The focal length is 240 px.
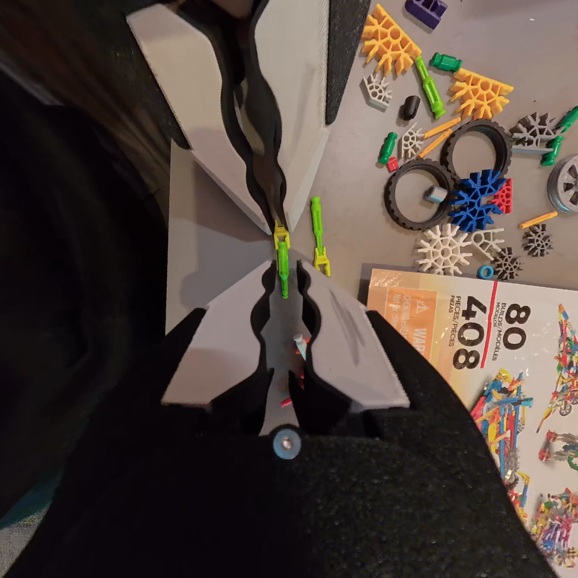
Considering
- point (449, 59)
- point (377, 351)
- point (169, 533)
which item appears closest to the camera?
point (169, 533)

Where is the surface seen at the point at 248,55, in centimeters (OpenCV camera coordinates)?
(-2.3, -13.2, 13.7)

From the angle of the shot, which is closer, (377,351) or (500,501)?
(500,501)

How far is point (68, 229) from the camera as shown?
5.62 inches

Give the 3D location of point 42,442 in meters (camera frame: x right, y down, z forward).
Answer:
(-0.140, 0.087, 0.137)

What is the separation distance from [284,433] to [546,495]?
0.281m

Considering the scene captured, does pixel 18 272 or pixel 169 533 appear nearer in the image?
pixel 169 533

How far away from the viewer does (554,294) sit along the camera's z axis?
0.166 meters

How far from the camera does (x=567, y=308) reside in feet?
0.555

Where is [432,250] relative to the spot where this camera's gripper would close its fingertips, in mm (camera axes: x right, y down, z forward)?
(95, -11, 9)

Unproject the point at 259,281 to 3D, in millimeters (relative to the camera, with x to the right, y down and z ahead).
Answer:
(-14, -4, 113)

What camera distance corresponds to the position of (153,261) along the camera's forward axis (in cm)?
19.2

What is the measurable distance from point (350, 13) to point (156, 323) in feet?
0.652

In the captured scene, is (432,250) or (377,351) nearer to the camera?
(377,351)

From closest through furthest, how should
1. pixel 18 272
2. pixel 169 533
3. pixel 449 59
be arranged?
pixel 169 533, pixel 18 272, pixel 449 59

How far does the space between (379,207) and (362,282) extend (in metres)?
0.051

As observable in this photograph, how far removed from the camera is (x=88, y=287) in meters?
0.147

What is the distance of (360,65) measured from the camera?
0.150 metres

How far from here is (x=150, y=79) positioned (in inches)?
3.51

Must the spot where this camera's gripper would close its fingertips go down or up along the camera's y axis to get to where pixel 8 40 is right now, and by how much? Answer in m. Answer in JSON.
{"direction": "up", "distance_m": 0.193}

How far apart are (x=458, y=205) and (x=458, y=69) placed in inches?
3.18

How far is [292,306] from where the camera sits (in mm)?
166

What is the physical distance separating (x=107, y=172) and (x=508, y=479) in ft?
1.261

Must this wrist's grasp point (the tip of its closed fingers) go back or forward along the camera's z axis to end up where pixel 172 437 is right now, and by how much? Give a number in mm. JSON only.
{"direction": "back", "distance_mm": 97}

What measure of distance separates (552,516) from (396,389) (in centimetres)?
27.1

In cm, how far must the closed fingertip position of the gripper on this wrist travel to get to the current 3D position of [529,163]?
17.7

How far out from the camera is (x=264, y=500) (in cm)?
4.4
